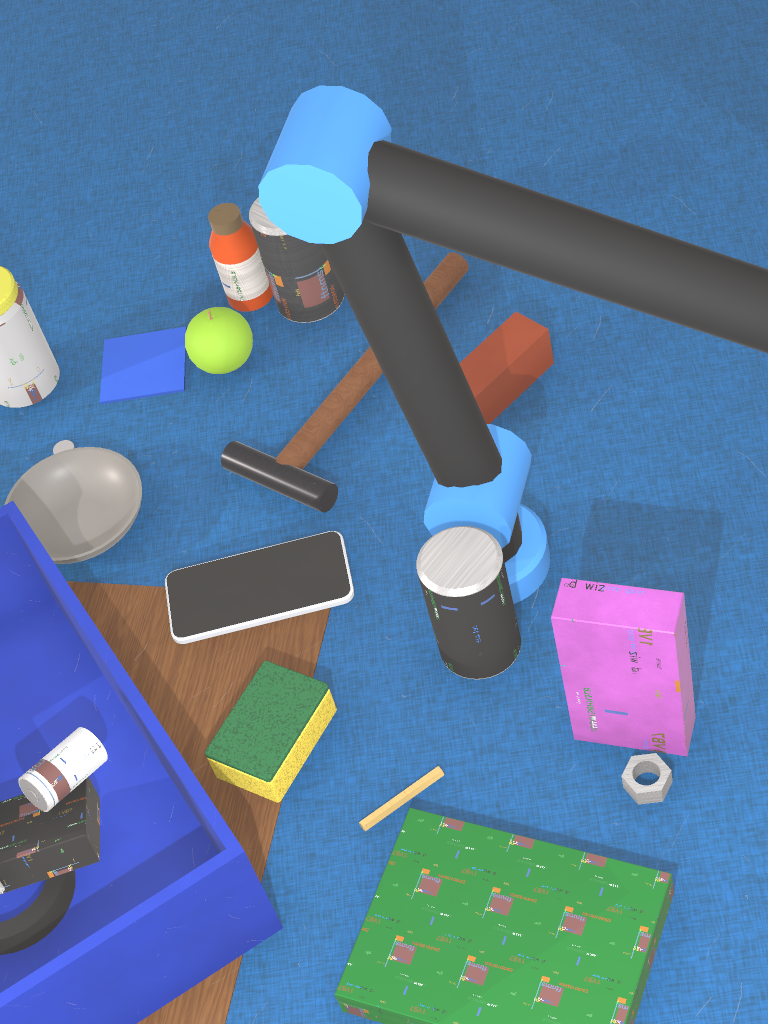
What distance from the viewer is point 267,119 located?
1957mm

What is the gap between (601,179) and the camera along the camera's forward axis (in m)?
1.808

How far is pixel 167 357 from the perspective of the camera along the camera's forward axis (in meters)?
1.759

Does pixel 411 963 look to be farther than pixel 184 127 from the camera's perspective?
No

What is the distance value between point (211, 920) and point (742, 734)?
421mm

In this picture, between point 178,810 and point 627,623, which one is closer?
point 627,623

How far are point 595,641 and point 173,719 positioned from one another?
382mm

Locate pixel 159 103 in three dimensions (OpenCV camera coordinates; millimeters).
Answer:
(-242, -441, 2007)

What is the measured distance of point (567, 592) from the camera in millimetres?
1311

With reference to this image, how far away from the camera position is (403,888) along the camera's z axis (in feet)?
4.400

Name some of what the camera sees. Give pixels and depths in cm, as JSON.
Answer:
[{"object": "box", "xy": [625, 665], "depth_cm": 132.3}, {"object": "sponge", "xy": [271, 731], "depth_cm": 143.4}]

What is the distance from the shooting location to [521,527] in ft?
4.984

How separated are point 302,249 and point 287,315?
0.299 ft

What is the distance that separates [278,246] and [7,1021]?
0.738 meters

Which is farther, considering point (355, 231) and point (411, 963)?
point (411, 963)

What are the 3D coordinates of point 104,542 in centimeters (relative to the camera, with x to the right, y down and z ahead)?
(-24.5, 2.7, 162.9)

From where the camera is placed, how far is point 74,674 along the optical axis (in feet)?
5.074

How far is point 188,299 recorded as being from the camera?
1809mm
